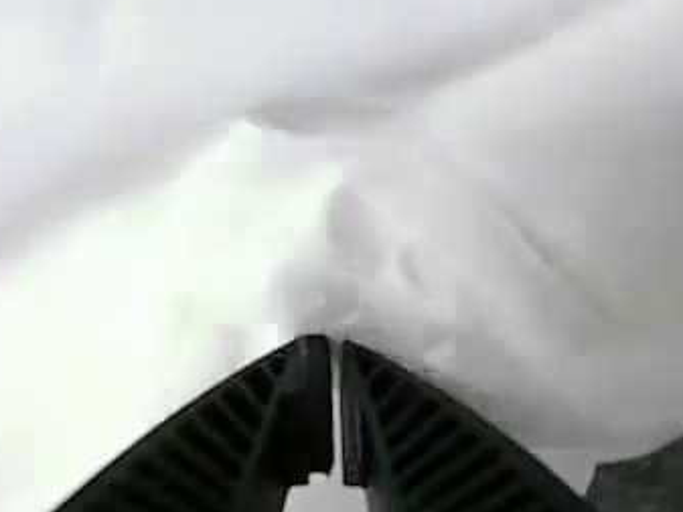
farther of pixel (146, 472) and pixel (39, 492) = pixel (39, 492)
pixel (262, 367) observed depth (inches) = 4.7
depth reading for pixel (19, 308) (inches) = 5.6
direct distance pixel (146, 472)–pixel (39, 492) (inches) = 2.3
